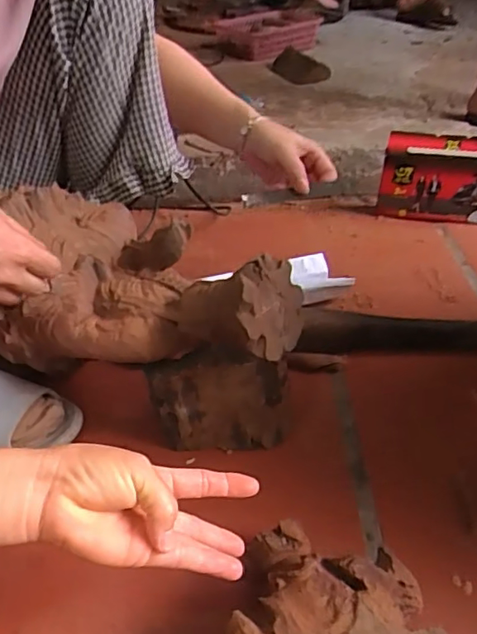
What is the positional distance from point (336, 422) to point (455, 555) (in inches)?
7.55

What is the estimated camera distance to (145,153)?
2.235 ft

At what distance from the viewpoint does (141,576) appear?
0.491 meters

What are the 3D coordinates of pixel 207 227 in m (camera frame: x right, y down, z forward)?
(-0.060, -0.164, 1.070)

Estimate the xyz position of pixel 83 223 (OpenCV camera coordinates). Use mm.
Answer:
(-175, -104, 640)

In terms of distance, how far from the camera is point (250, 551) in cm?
48.2

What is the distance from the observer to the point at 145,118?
0.667 metres

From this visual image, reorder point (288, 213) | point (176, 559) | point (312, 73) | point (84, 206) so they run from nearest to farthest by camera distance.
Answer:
1. point (176, 559)
2. point (84, 206)
3. point (288, 213)
4. point (312, 73)

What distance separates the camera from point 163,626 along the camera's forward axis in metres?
0.463

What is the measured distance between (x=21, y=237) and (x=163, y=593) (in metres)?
0.329

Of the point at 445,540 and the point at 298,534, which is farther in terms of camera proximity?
the point at 445,540

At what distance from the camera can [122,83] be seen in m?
0.637

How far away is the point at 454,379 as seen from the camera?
71.8 centimetres

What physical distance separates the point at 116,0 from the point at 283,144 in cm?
22.3

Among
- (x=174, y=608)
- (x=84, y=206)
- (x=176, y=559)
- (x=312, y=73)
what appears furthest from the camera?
(x=312, y=73)

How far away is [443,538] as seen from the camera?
1.793 ft

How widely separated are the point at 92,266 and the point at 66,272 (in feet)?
0.094

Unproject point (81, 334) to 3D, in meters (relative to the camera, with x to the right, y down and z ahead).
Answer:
(-0.158, 0.018, 0.560)

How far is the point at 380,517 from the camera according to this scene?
0.567m

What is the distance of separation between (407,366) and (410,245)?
32.1 cm

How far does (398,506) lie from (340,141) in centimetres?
75.2

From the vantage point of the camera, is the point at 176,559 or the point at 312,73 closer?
the point at 176,559
